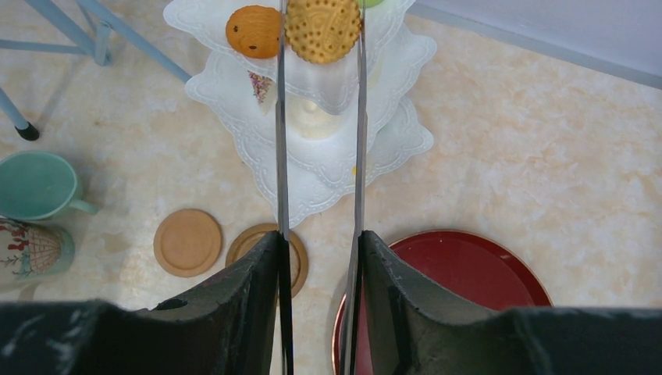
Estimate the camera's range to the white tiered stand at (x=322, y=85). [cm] 22.3
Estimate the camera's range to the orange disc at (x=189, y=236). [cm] 45.1
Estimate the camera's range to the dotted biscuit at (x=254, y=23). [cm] 23.0
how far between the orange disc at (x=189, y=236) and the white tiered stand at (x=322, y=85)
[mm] 321
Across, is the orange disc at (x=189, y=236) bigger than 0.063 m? yes
